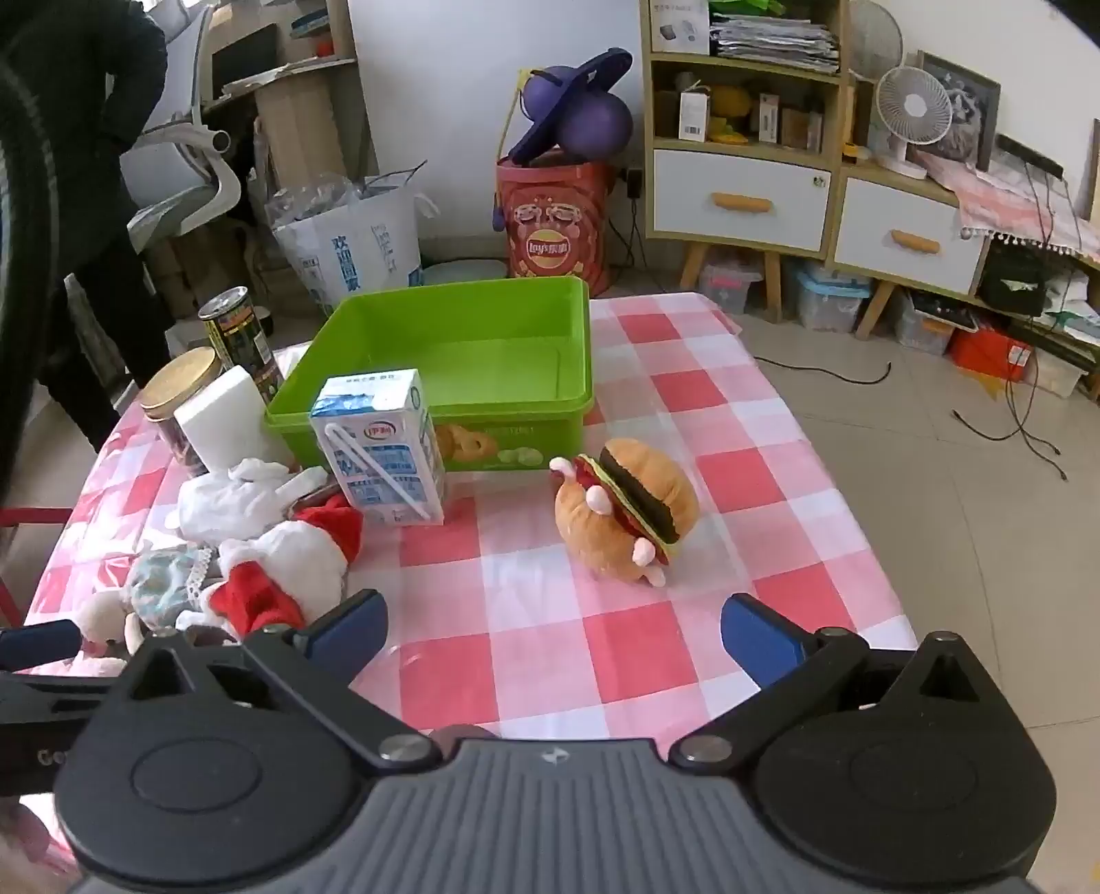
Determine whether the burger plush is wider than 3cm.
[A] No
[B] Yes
B
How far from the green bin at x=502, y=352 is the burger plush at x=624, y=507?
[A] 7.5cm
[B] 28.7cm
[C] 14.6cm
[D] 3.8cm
B
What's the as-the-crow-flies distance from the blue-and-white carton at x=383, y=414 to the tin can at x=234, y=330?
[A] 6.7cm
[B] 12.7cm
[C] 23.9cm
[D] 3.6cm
C
